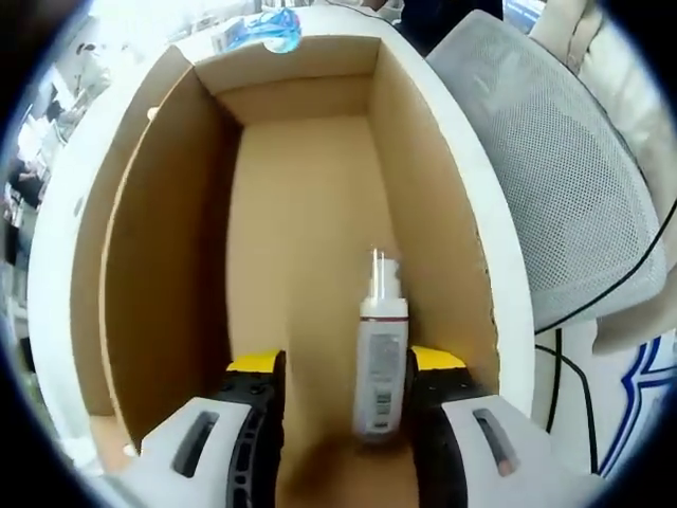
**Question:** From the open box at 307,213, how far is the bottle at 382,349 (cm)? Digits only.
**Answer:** 10.7

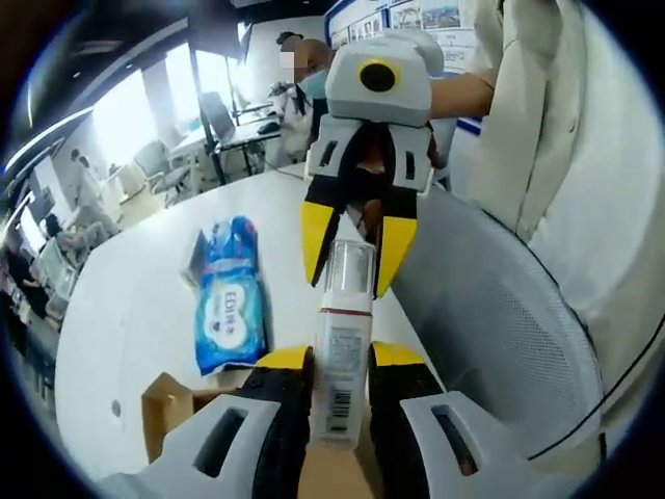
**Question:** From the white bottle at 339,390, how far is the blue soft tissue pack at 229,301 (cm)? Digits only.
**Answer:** 27.3

